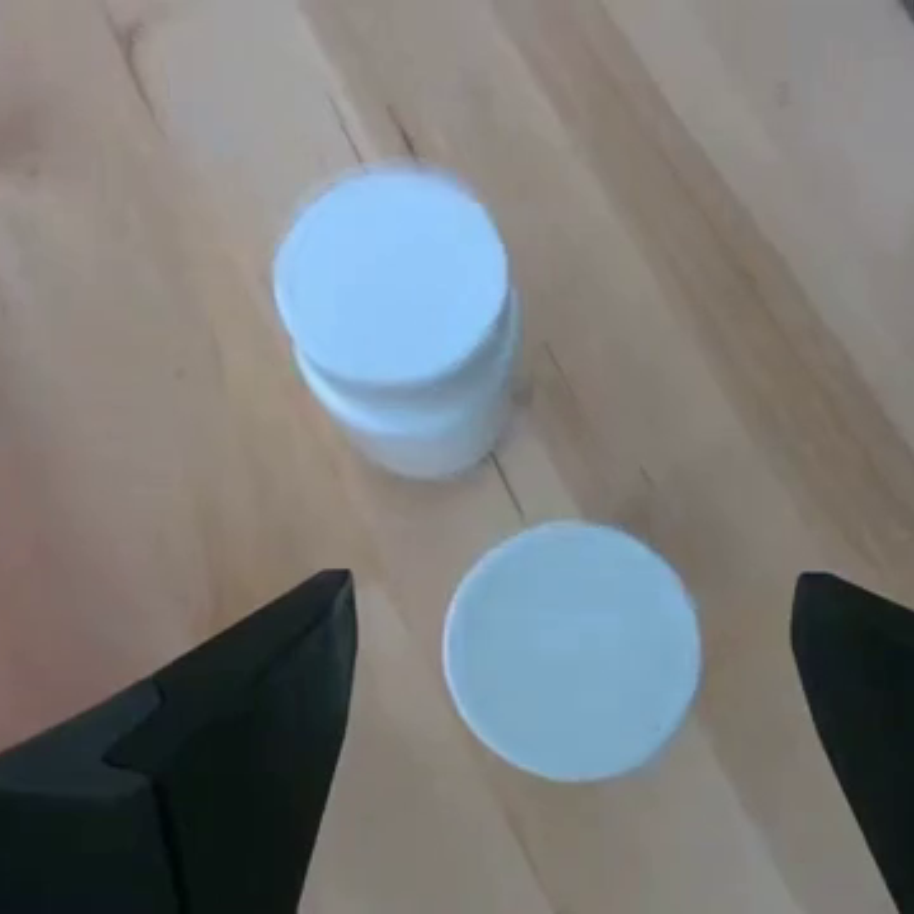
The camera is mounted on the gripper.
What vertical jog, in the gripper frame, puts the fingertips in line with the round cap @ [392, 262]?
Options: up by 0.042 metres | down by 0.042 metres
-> up by 0.042 metres
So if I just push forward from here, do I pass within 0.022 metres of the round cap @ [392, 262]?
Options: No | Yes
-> No
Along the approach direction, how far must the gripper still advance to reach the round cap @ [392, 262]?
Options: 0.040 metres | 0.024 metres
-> 0.024 metres
